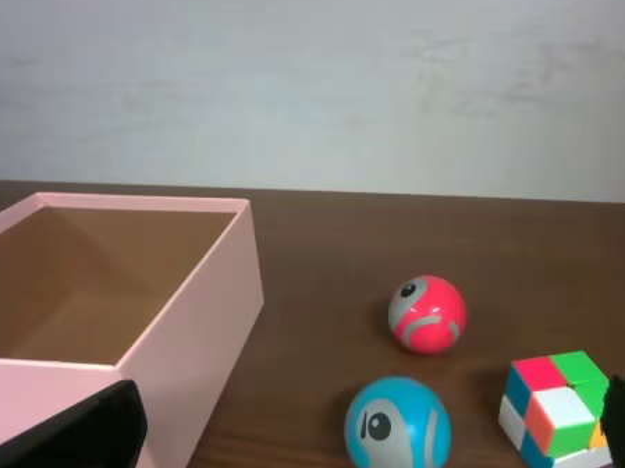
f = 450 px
Of the colour cube at x=560, y=414 and the red ball at x=428, y=314, which has the smaller depth?
colour cube
How wide must the gripper open to fit around the red ball at x=428, y=314 in inches? Digits only.
2.2
What depth does the camera see the blue ball at x=396, y=429 at in inches? Digits only.
9.1
